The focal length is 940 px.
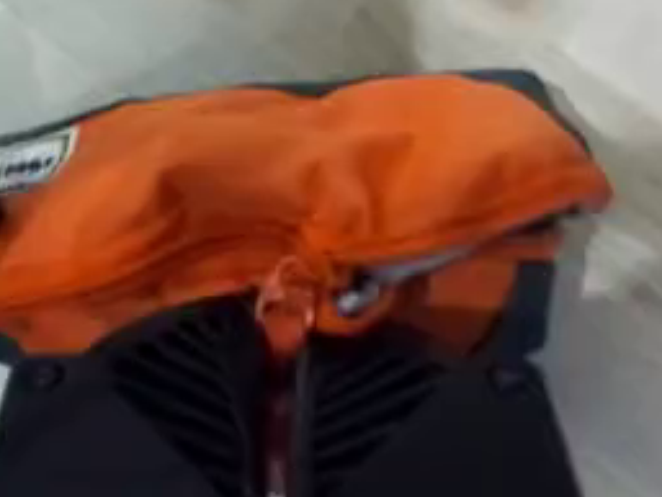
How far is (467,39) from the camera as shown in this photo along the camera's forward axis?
281 millimetres

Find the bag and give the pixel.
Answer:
[256,191]

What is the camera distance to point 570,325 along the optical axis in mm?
280

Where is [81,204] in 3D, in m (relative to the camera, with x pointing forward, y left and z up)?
(0.218, 0.059, 0.010)

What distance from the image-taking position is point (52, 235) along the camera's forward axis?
0.722 feet

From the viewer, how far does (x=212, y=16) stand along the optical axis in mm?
304

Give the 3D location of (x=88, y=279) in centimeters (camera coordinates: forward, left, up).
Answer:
(21.6, 5.6, -0.7)

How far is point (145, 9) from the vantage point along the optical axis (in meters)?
0.311

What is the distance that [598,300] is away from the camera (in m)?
0.277

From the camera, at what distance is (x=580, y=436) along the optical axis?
0.282m

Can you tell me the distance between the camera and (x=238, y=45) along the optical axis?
0.992ft

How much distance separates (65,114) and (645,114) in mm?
188
